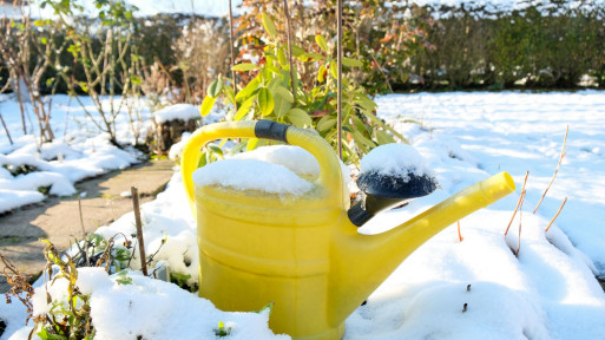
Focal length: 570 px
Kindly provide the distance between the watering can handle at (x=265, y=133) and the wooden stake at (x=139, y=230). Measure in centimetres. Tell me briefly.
About 26.6 cm.

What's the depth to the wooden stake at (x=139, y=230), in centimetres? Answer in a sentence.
That's 94.4 cm.

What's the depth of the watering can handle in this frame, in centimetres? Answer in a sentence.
The camera is 94.7 cm from the watering can handle.

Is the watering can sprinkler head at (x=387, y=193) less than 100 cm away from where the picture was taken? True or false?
true

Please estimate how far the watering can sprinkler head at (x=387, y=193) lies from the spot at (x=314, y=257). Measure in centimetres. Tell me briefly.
Straight line: 15.9 cm.

